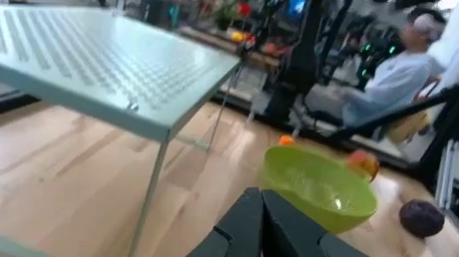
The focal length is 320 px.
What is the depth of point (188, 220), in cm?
36.2
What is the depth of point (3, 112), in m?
0.429
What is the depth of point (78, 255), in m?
0.277
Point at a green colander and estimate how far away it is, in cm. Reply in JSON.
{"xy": [324, 189], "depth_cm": 44.9}
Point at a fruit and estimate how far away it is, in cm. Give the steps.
Location: (362, 162)
Edge pixels: (350, 155), (378, 171)
Span in the image = sqrt((378 - 350)^2 + (171 - 155)^2) = 32 px
Actual span: about 5.7 cm
Distance from the camera = focal length * actual span / span in the image = 320 * 5.7 / 32 = 57.0 cm
